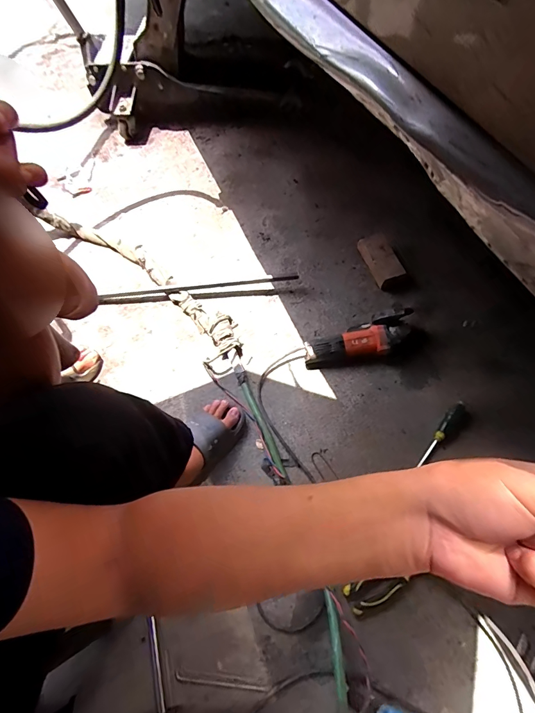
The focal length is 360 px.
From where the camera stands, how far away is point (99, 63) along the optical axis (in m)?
1.110

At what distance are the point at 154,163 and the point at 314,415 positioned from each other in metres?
0.993

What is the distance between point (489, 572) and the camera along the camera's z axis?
210mm

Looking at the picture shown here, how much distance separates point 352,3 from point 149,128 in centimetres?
70.3

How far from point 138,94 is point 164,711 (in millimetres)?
1564

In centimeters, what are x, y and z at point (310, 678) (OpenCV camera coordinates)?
(7.9, 58.7, 66.1)

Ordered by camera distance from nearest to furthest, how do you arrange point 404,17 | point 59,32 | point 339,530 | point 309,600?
point 339,530 → point 309,600 → point 404,17 → point 59,32

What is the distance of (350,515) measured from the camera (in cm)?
25.2

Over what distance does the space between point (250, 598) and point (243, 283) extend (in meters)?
0.830

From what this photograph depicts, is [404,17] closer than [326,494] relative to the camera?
No

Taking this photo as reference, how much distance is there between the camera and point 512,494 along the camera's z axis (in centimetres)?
20.5

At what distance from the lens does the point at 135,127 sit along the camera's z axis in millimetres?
1261

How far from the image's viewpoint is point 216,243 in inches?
41.98

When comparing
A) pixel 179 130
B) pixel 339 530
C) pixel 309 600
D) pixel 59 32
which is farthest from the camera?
pixel 59 32

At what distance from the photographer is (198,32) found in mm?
1365

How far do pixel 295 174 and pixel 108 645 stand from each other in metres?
1.267

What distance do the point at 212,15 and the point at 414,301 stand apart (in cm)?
138.1

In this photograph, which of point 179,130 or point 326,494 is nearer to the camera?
point 326,494

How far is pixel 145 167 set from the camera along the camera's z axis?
1.248 m

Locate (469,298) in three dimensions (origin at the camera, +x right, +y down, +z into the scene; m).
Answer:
(0.531, -0.153, 0.946)

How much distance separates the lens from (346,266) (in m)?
1.018

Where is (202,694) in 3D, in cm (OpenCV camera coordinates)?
(-11.9, 61.8, 66.4)

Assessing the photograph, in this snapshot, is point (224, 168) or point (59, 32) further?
point (59, 32)
